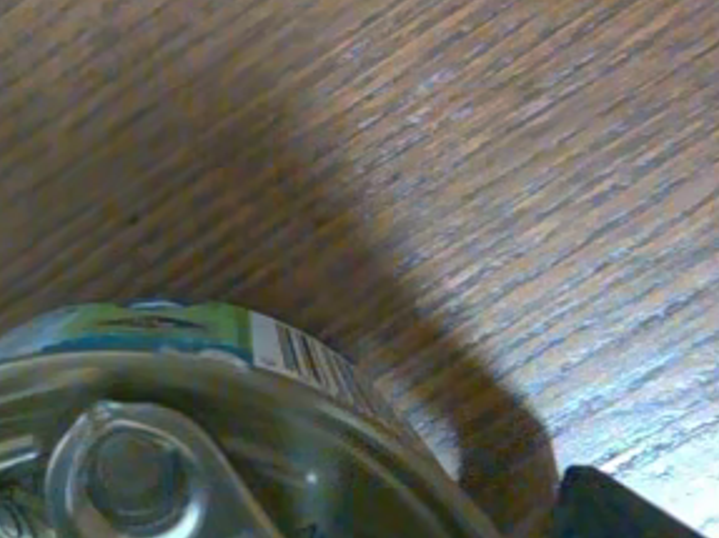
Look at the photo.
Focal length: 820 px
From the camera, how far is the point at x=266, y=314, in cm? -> 10
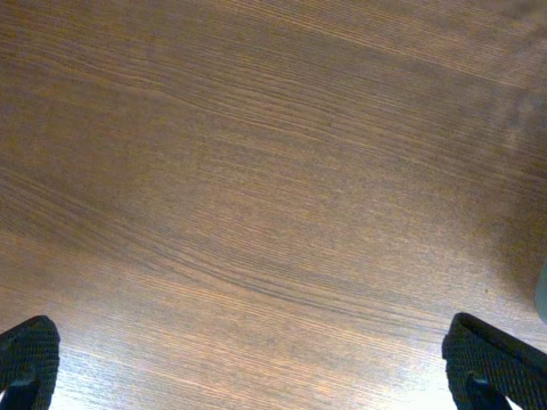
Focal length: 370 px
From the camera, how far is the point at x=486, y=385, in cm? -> 7
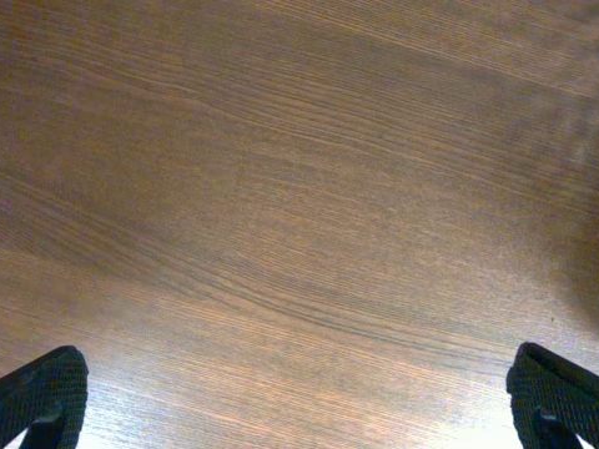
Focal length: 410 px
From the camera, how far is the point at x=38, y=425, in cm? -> 7
